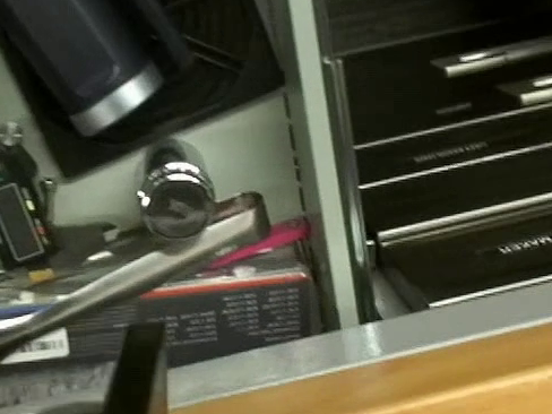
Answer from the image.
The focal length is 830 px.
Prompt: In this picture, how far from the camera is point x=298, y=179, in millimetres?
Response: 462 millimetres

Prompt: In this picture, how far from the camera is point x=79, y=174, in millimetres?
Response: 435 millimetres

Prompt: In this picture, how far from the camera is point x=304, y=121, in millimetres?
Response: 405 millimetres

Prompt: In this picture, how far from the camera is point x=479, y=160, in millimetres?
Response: 588 millimetres

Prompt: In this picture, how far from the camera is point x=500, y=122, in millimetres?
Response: 669 millimetres

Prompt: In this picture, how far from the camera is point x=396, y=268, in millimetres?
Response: 469 millimetres

